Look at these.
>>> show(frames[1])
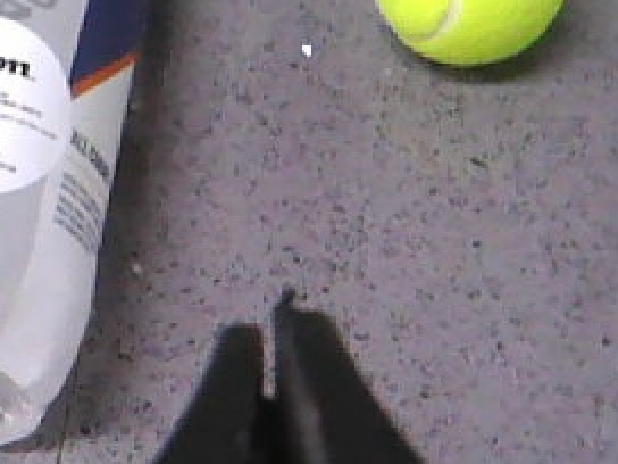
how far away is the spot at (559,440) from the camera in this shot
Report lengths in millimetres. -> Roughly 318 millimeters
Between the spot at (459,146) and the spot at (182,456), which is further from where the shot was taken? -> The spot at (459,146)
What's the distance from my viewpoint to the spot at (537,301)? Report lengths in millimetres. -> Roughly 344 millimeters
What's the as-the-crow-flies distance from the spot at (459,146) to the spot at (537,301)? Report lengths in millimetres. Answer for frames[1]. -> Roughly 63 millimeters
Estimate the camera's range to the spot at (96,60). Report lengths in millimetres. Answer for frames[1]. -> Roughly 335 millimeters
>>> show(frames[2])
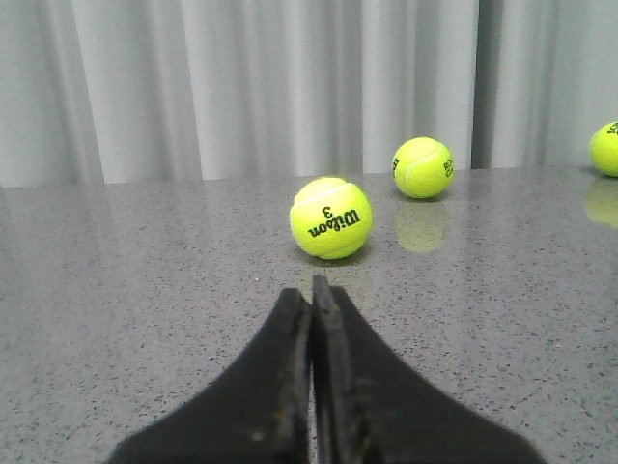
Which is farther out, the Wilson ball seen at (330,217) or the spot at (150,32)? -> The spot at (150,32)
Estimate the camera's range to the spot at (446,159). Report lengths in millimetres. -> Roughly 511 millimeters
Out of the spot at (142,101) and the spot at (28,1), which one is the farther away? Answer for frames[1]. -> The spot at (142,101)
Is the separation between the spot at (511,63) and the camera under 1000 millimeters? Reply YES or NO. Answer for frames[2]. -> YES
